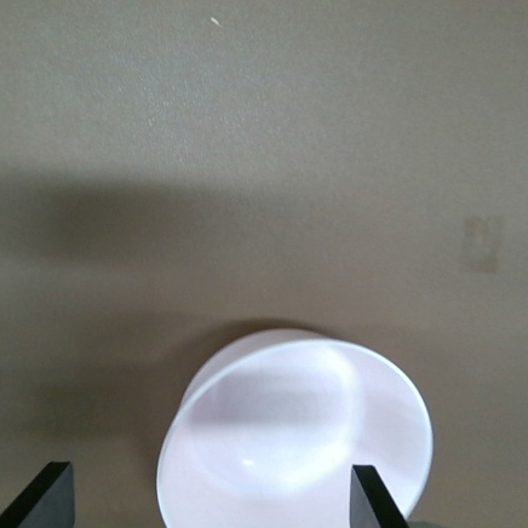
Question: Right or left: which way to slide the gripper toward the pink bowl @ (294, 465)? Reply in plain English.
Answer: The pink bowl @ (294, 465) lies to the gripper's right.

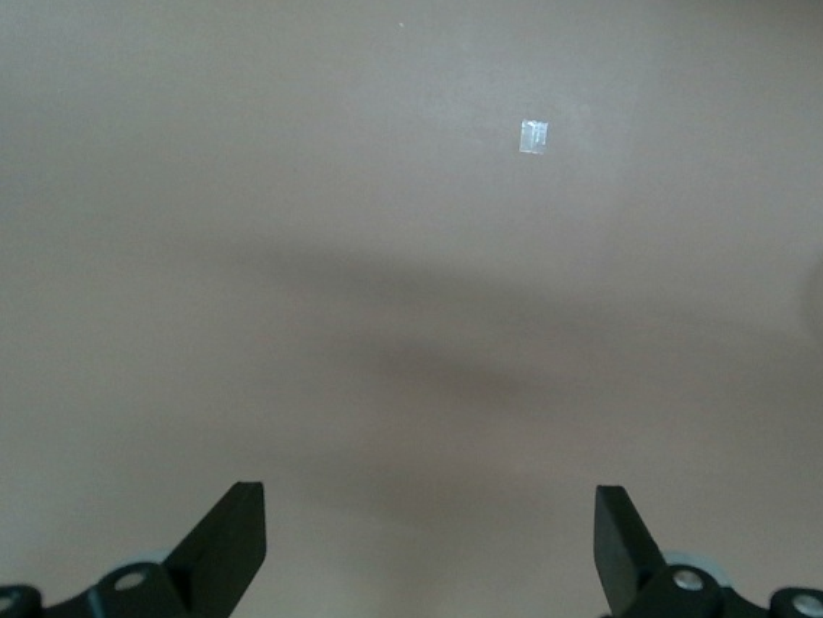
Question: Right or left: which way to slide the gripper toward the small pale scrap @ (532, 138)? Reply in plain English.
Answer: The small pale scrap @ (532, 138) lies to the gripper's right.

